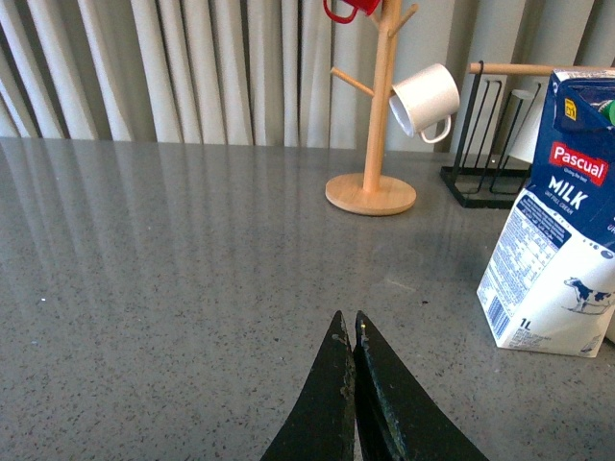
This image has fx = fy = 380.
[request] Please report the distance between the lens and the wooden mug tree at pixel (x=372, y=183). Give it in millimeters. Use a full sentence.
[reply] The range from the camera to the wooden mug tree at pixel (x=372, y=183) is 526 millimeters.
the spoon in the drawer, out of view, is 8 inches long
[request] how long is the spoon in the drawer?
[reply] 8 inches
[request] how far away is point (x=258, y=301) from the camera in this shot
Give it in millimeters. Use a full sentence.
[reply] From the look of it, point (x=258, y=301) is 339 millimeters from the camera.
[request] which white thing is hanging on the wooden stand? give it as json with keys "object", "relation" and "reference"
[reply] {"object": "white mug", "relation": "on", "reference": "wooden stand"}
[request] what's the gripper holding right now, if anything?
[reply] nothing
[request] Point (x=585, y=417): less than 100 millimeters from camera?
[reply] no
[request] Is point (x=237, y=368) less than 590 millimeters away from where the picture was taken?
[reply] yes
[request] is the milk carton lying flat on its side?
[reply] no
